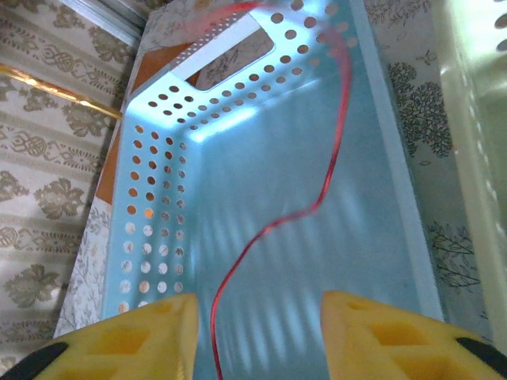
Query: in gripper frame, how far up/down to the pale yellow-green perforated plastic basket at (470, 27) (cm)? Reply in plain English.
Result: For the arm to point straight at the pale yellow-green perforated plastic basket at (470, 27), its up/down shift in the gripper's frame is 7.9 cm up.
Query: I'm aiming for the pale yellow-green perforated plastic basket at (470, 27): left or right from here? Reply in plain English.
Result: Aligning the TCP with the pale yellow-green perforated plastic basket at (470, 27) requires a shift to the right.
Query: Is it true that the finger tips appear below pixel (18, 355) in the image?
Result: No.
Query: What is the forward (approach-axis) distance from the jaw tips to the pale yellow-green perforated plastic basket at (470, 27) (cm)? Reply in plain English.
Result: The gripper's remaining advance to be level with the pale yellow-green perforated plastic basket at (470, 27) is 7.5 cm.
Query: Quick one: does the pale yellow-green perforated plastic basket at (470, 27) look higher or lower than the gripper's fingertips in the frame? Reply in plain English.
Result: The pale yellow-green perforated plastic basket at (470, 27) is higher in the frame.
